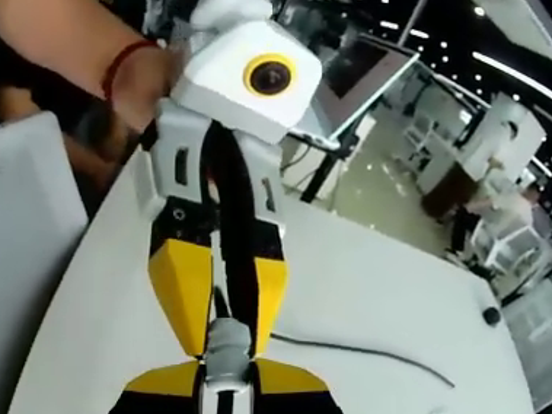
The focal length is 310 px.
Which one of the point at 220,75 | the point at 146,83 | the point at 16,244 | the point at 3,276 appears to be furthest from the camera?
the point at 16,244

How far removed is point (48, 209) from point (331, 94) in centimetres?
60.8

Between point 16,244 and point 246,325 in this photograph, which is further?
point 16,244

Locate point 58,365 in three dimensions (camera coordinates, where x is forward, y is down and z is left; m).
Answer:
(0.215, 0.156, 0.202)

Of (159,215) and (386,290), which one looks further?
(386,290)

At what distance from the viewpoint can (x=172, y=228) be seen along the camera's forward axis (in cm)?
12.6

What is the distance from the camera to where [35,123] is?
242 millimetres

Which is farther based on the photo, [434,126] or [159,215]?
[434,126]

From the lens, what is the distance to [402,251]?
0.736m

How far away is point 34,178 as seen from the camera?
25.5cm

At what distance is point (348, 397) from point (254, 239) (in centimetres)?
33.5

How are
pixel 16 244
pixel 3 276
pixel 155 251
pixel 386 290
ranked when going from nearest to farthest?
pixel 155 251
pixel 3 276
pixel 16 244
pixel 386 290

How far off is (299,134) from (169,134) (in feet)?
1.432

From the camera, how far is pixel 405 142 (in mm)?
4498

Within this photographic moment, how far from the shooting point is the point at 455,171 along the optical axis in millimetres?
3268

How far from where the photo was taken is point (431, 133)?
162.69 inches

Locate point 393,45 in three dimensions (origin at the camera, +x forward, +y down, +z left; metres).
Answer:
(0.560, -0.334, -0.264)

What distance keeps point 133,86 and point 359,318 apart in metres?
0.462

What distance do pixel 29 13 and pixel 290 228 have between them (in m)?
0.517

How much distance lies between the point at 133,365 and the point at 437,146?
15.109 feet

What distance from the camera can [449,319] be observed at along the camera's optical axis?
2.035 ft

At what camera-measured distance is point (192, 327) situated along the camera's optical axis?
111 millimetres

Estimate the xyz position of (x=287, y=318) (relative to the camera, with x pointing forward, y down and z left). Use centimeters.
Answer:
(41.2, 15.4, -2.0)
